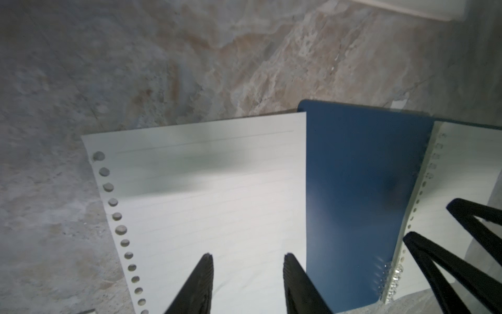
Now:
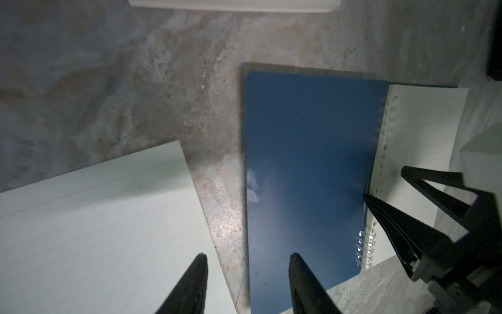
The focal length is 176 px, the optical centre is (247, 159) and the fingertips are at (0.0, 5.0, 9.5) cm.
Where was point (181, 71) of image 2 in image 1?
[321, 51]
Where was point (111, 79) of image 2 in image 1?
[270, 46]
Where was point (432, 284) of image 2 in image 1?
out of view
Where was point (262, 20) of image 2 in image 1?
[392, 19]
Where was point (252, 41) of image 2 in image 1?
[379, 36]
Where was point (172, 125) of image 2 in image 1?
[301, 98]
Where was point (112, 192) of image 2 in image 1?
[243, 147]
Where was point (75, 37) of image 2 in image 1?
[256, 4]
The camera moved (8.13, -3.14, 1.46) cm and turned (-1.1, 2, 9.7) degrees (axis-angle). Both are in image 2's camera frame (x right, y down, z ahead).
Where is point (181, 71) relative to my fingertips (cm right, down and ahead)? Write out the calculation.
Match in image 1: (321, 51)
Lens distortion: small
With the camera's turn undone = (321, 51) rotated by (1.1, -2, -9.7) degrees = (295, 37)
Parallax in x = 295 - 181 = 114 px
Pixels from centre = 295 - 247 = 48 px
Depth = (focal length * move right - pixels from centre * move ahead) / parallax = (176 * 8.13 - 48 * 1.46) / 114 = (1430.88 - 70.08) / 114 = 1360.8 / 114 = 11.9 cm
Right of the camera: about -4.5 cm
Down from the camera: about -5.6 cm
From the fingertips = (right, down, depth) - fingertips = (-4.5, -5.6, 11.9) - (0.0, 5.0, 9.5) = (-4.5, -10.6, 2.4) cm
Between the fingers? no
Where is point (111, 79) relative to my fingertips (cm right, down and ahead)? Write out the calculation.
Match in image 1: (270, 46)
Lens distortion: small
With the camera's turn undone = (270, 46) rotated by (1.1, -2, -9.7) degrees = (244, 40)
Parallax in x = 244 - 111 = 133 px
Pixels from centre = 244 - 247 = -3 px
Depth = (focal length * move right - pixels from centre * move ahead) / parallax = (176 * 8.13 - (-3) * 1.46) / 133 = (1430.88 - (-4.38)) / 133 = 1435.26 / 133 = 10.8 cm
Right of the camera: about -8.4 cm
Down from the camera: about -4.6 cm
From the fingertips = (right, down, depth) - fingertips = (-8.4, -4.6, 10.8) - (0.0, 5.0, 9.5) = (-8.4, -9.6, 1.3) cm
Between the fingers? no
